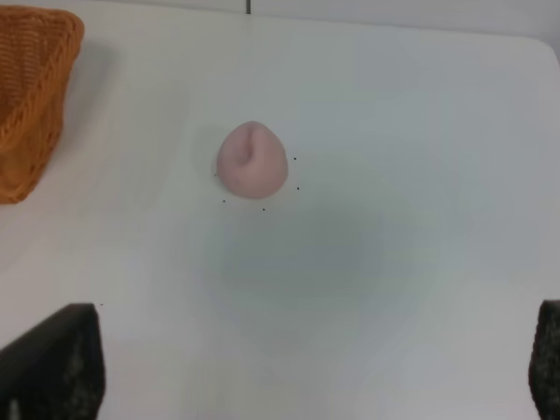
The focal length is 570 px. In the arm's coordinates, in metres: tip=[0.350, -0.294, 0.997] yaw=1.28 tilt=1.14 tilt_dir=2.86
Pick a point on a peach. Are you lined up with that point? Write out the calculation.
Peach: pixel (252, 160)
Spot straight below the gripper: below the picture
Offset right in the picture ≈ -0.038 m
Offset up in the picture ≈ 0.287 m
Picture right, in the arm's axes = (cos(yaw), sin(yaw)) = (cos(1.28), sin(1.28)) = (0.287, 0.958)
Picture up, in the arm's axes = (-sin(yaw), cos(yaw)) = (-0.958, 0.287)
Move = offset right × picture right + offset up × picture up = -0.038 × (0.287, 0.958) + 0.287 × (-0.958, 0.287) = (-0.286, 0.046) m
Target = tip + move = (0.350, -0.294) + (-0.286, 0.046) = (0.064, -0.248) m
Length of the move = √((-0.286)² + 0.046²) = 0.290 m
Lined up (within 0.02 m)? 0.290 ≥ 0.02, so no
